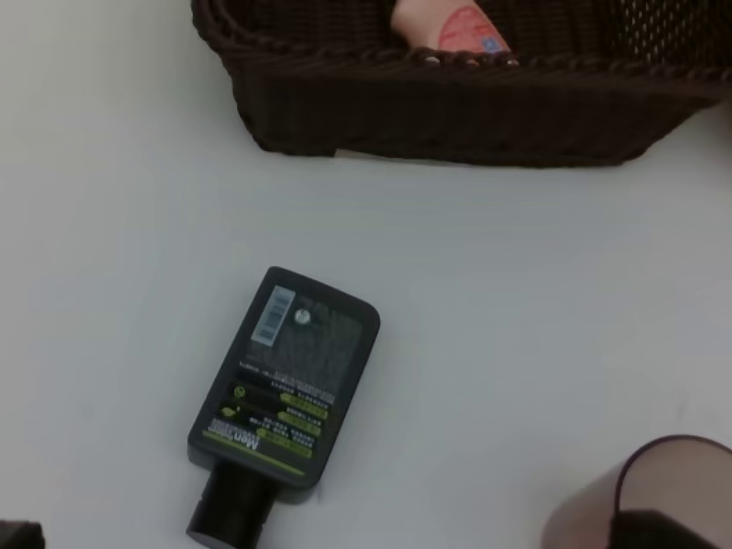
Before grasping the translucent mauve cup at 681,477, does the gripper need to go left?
No

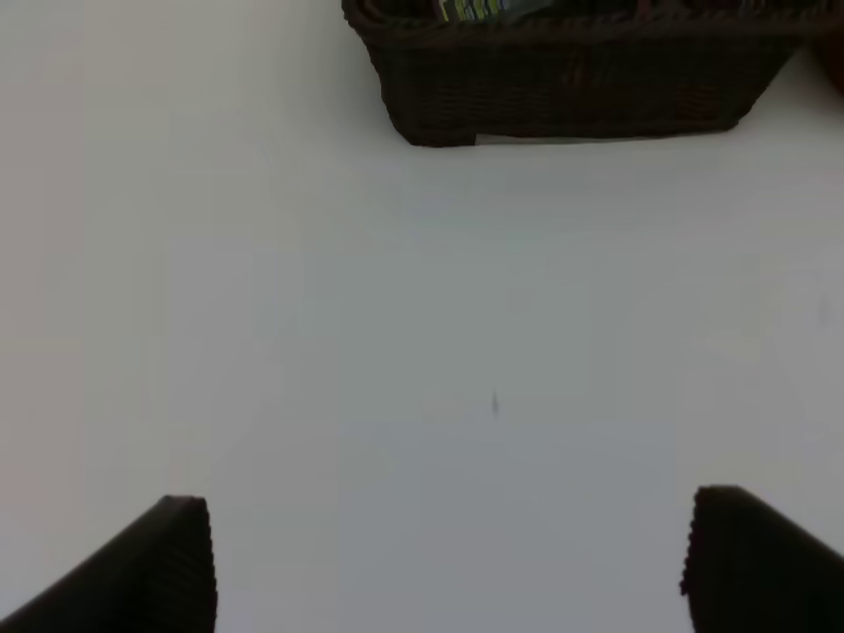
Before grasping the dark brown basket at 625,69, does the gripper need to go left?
No

